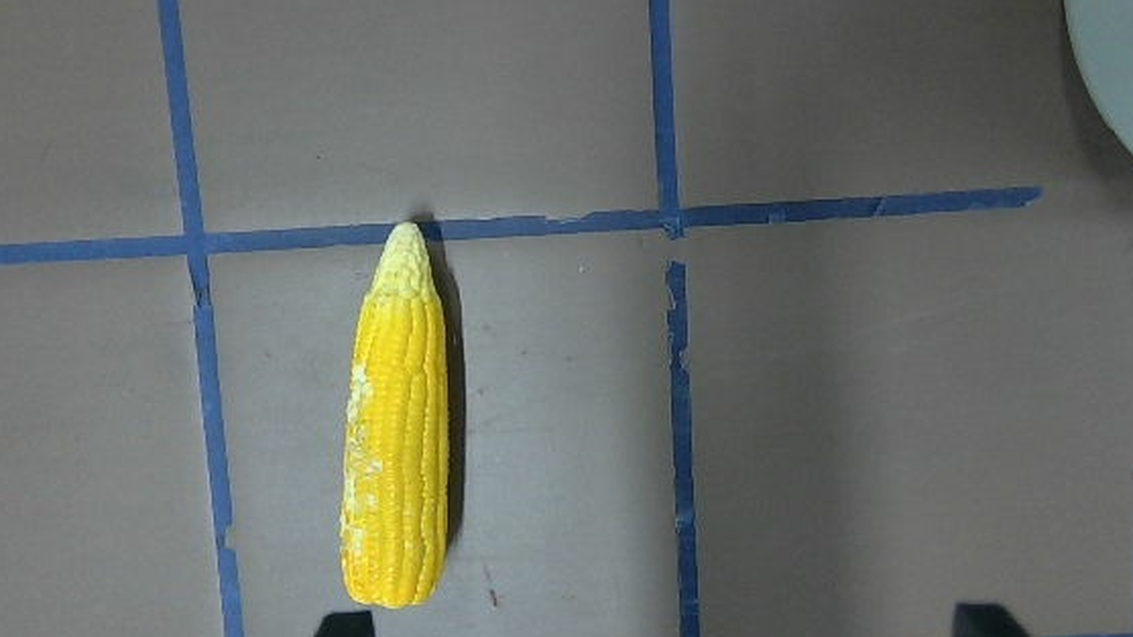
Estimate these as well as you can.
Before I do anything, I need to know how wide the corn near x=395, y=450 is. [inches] 1.8 in
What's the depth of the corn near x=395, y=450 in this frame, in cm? 44.3 cm
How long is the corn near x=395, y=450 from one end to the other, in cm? 18.3 cm
